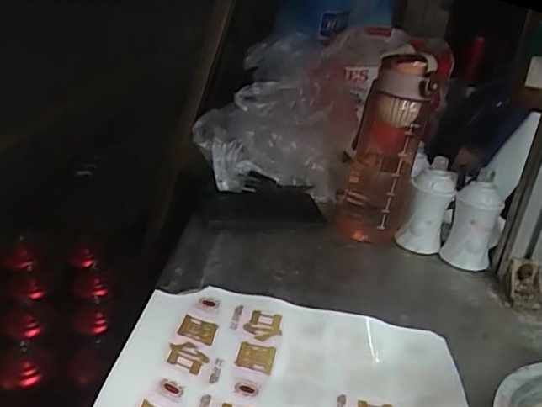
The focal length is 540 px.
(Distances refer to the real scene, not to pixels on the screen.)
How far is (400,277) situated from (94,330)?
1.542 feet

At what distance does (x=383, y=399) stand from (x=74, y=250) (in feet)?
2.433

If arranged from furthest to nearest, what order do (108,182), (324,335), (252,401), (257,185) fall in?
(108,182), (257,185), (324,335), (252,401)

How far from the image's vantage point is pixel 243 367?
1.483 ft

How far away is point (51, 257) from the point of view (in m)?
1.007

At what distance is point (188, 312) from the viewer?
1.591ft

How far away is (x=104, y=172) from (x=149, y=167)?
0.715ft

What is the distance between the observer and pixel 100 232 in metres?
1.630

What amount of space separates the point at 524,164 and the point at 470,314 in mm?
182

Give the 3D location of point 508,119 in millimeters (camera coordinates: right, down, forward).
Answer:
(390, -137, 882)

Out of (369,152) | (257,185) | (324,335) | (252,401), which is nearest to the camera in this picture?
(252,401)

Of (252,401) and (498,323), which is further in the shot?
(498,323)

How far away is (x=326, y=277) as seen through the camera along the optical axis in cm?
62.4

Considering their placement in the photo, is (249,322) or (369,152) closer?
(249,322)

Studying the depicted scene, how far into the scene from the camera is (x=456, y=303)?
59.8 cm

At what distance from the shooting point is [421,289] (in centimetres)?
60.9

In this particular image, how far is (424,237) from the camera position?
69.6 centimetres

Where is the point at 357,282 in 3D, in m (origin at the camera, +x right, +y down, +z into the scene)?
(0.095, 0.088, 0.594)

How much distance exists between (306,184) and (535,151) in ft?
1.121

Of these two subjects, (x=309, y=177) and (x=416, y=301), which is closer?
(x=416, y=301)

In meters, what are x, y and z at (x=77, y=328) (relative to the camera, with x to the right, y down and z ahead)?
(-0.296, 0.191, 0.820)

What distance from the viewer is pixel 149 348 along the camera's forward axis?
16.65 inches

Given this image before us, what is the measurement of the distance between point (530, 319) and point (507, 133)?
383 mm
